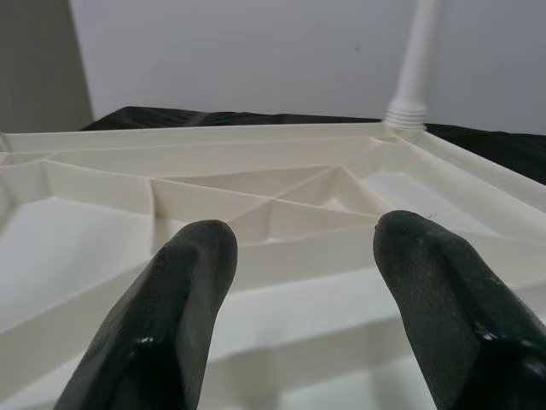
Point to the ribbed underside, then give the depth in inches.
282,205, 9 inches
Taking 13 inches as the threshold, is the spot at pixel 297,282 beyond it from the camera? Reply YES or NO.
NO
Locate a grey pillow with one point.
This image doesn't seem to have a grey pillow in it.
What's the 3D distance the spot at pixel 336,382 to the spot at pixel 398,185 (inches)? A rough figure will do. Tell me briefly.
The distance is about 10 inches.
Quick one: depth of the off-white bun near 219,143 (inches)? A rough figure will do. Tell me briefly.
I don't see the off-white bun anywhere in the frame.
